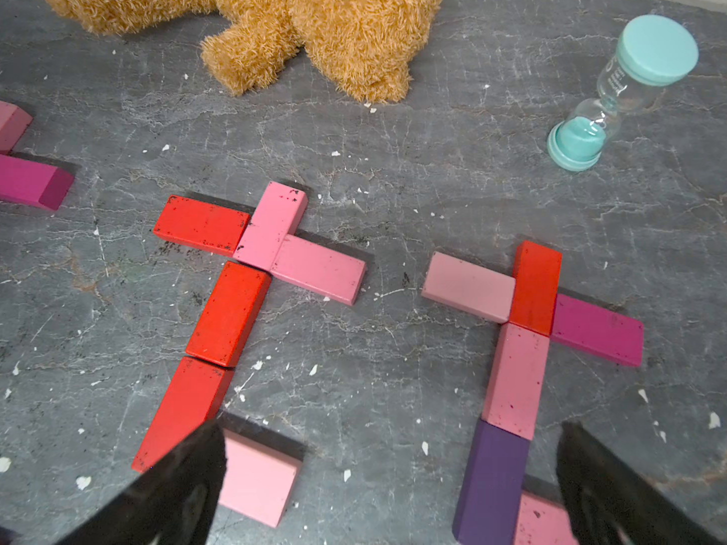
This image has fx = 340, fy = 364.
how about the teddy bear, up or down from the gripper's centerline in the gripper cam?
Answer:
up
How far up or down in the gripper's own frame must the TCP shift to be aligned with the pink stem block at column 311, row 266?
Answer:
down: 1.1in
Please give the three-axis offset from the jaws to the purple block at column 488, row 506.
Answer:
right: 2.1in, down: 4.8in, forward: 1.9in
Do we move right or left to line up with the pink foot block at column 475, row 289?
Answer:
right
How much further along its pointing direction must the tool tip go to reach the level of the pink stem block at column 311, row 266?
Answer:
5.5in
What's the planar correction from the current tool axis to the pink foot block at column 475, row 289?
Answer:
right: 2.1in, down: 1.6in
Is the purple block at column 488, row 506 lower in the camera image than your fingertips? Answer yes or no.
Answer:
yes
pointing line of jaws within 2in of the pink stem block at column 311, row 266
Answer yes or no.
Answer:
no
